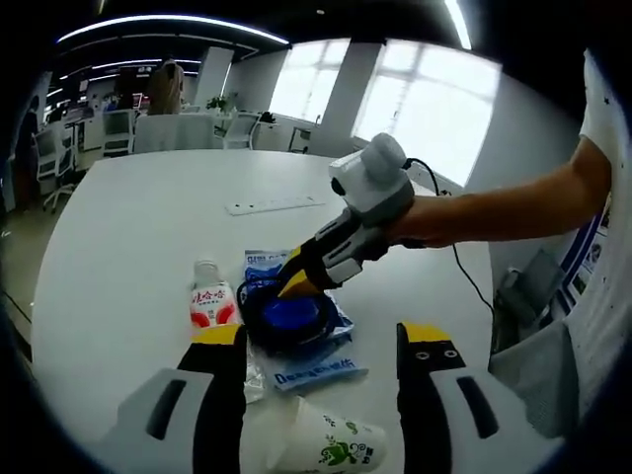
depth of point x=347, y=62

246.9 centimetres

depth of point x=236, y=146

224.3 centimetres

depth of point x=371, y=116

256.0 centimetres

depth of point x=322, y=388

17.7 centimetres

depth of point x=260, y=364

17.1 centimetres

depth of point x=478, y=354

25.4 centimetres

